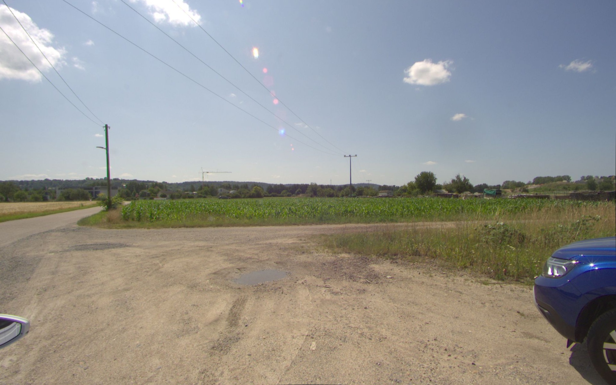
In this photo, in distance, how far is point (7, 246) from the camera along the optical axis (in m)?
9.47

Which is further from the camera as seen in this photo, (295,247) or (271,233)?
(271,233)

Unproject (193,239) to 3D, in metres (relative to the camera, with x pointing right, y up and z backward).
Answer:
(-4.02, -1.38, -11.02)

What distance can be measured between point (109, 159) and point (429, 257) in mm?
32992

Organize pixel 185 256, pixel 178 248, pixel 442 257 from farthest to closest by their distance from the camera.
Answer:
pixel 178 248 → pixel 185 256 → pixel 442 257

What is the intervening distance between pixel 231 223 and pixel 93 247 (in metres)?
6.36

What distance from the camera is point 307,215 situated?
17986 mm

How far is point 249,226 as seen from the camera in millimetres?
14826

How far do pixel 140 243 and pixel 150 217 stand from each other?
363 inches

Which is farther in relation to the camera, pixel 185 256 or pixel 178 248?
pixel 178 248

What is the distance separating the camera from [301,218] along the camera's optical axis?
1656 centimetres

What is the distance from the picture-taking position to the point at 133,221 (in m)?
18.9

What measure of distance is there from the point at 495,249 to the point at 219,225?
38.2 feet

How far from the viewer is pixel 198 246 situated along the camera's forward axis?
950cm

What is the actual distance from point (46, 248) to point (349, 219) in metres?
11.9

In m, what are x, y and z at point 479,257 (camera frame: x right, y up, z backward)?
(3.67, -1.22, -6.74)

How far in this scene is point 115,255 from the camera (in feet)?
27.0

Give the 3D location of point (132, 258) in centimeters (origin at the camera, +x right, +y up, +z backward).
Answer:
(-434, -143, -775)

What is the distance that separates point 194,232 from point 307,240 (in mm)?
5082

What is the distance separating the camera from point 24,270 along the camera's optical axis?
6258mm

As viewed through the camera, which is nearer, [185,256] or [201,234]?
[185,256]

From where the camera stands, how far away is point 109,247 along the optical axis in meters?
9.30

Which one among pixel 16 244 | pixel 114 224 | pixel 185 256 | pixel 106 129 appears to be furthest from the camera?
pixel 106 129
